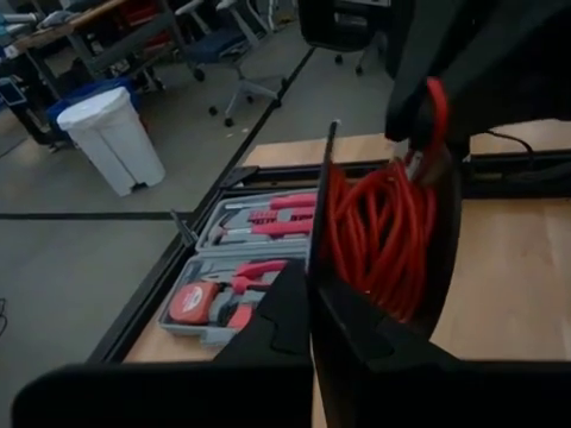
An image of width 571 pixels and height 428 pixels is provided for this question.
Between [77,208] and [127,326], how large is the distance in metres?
2.56

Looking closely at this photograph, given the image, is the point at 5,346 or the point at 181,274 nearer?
the point at 181,274

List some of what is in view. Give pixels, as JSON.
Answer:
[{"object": "thin black wire", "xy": [515, 139]}]

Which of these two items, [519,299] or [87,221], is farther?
[87,221]

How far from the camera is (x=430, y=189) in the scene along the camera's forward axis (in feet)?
0.38

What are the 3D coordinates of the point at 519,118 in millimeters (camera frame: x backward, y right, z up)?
(-127, 76, 31)

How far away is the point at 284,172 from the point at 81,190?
276.9 cm

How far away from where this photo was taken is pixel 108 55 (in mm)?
3135

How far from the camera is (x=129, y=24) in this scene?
374.0 centimetres

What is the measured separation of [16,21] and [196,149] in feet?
6.78

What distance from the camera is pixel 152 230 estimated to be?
219.5cm

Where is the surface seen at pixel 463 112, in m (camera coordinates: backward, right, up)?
(-0.104, 0.048, 0.027)

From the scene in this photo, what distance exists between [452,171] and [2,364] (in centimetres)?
223.3

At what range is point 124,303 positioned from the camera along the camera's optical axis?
1.79 metres

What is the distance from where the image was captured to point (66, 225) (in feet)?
8.49

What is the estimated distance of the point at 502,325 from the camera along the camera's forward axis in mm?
371

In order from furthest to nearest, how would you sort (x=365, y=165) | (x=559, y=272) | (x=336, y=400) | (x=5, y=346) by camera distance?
(x=5, y=346), (x=365, y=165), (x=559, y=272), (x=336, y=400)

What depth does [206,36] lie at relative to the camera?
299.2cm
